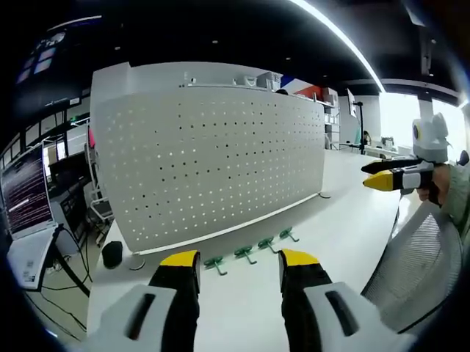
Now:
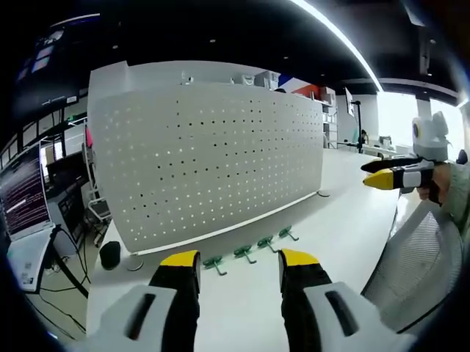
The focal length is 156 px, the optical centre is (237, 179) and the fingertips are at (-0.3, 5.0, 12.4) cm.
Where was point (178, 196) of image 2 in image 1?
[180, 197]
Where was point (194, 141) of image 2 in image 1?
[196, 143]
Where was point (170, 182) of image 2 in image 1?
[172, 183]
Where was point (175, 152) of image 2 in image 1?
[177, 154]
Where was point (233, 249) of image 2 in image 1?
[234, 250]
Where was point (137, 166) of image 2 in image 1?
[140, 167]
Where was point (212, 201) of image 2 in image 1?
[213, 202]
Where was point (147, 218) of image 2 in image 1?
[149, 218]
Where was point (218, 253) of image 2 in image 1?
[218, 253]
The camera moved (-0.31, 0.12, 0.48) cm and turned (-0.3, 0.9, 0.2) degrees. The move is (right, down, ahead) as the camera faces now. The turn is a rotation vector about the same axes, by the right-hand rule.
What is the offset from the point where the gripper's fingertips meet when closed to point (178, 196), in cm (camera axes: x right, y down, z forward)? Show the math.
Match in image 1: (180, 197)
Lens distortion: small
Corrected for the turn = (180, 197) rotated by (0.3, -0.9, -0.2) degrees = (177, 196)
Shift in x = 177 - 178 = -1 px, too small to triangulate
Depth by eye ≈ 32.4 cm
Right of the camera ≈ -12.9 cm
Down from the camera ≈ 3.7 cm
From the fingertips = (right, down, depth) - fingertips = (-12.9, 3.7, 32.4) - (-0.3, 5.0, 12.4) = (-12.6, -1.3, 20.0) cm
Between the fingers? no
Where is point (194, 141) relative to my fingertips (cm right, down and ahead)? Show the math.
Match in image 1: (196, 143)
Lens distortion: small
Corrected for the turn = (196, 143) rotated by (0.3, -0.9, -0.2) degrees = (193, 142)
Shift in x = 193 - 194 = -1 px, too small to triangulate
Depth by eye ≈ 31.3 cm
Right of the camera ≈ -9.0 cm
Down from the camera ≈ -7.9 cm
From the fingertips = (right, down, depth) - fingertips = (-9.0, -7.9, 31.3) - (-0.3, 5.0, 12.4) = (-8.7, -12.9, 18.9) cm
Between the fingers? no
